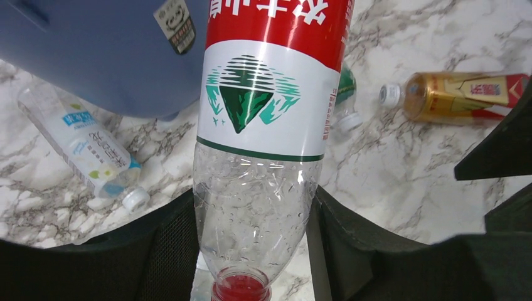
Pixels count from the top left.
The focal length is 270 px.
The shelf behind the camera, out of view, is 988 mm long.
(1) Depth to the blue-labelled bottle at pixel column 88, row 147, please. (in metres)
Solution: That's 0.330 m.
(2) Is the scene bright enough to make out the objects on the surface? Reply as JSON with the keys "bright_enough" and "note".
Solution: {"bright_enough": true, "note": "The light is good enough to see the bottles and the marbled surface."}
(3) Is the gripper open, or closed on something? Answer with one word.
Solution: Closed
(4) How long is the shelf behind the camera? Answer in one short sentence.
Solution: The shelf is 988 mm long.
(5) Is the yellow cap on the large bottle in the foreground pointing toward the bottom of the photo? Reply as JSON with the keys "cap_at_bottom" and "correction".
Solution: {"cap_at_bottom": true, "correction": "The cap is red, not yellow."}
